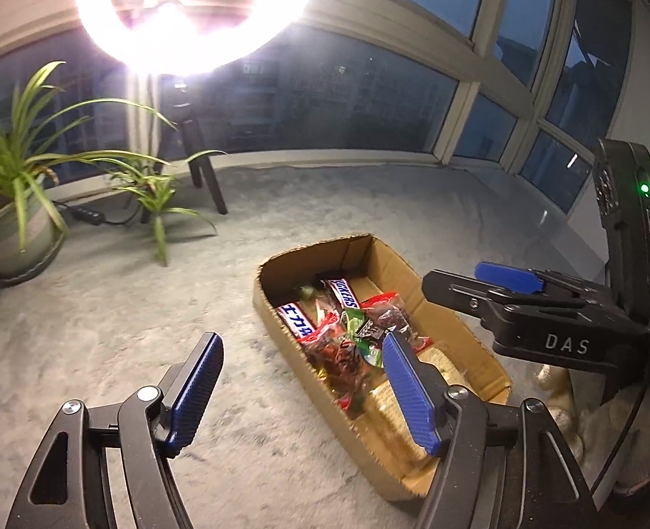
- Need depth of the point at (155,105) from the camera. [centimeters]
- 34.6cm or so.
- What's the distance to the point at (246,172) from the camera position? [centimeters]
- It's about 52.8cm away.
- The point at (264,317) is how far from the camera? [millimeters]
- 282mm or so.
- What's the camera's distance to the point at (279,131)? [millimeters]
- Depth: 562mm.
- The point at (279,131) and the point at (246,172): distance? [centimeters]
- Looks like 12.7cm.
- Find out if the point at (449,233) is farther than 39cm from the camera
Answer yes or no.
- Yes.
